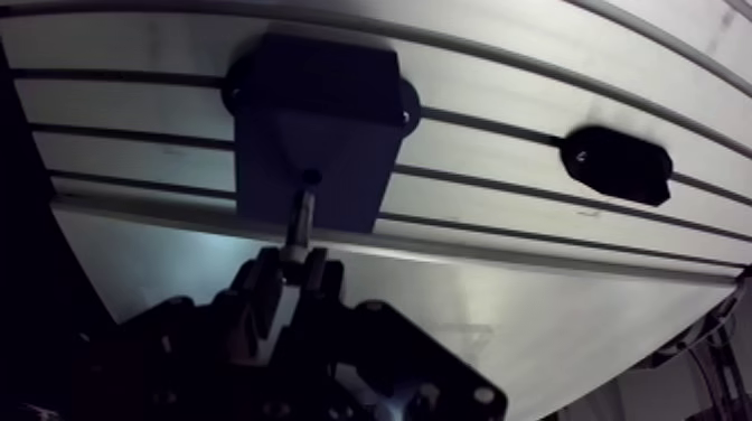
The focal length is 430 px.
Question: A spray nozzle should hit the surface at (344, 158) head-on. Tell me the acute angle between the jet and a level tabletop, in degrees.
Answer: 88 degrees

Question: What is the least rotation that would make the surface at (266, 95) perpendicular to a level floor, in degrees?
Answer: 4 degrees

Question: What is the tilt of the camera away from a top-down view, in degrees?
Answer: 47 degrees

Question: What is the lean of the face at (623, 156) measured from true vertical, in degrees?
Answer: 35 degrees

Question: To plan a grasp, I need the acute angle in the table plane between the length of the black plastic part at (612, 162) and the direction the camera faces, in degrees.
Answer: 90 degrees

